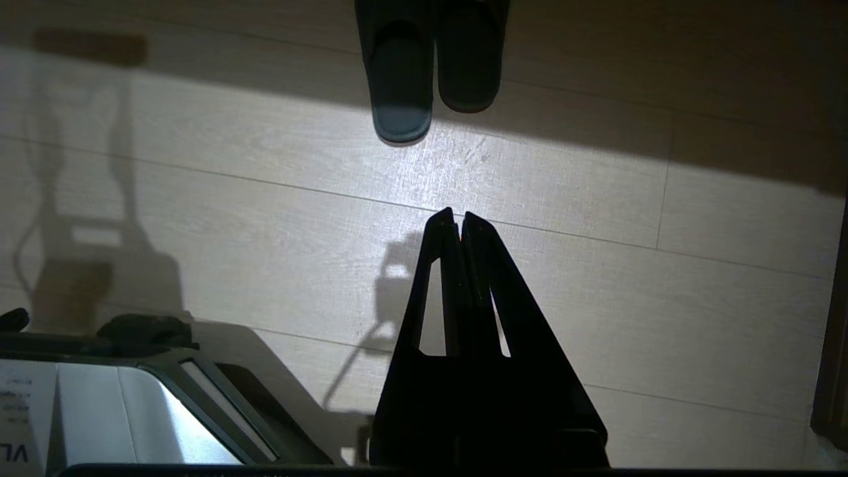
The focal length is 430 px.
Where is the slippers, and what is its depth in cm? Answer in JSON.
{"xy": [401, 73], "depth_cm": 56.3}
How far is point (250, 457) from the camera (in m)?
0.341
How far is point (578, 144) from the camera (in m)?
0.584
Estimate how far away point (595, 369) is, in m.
0.570
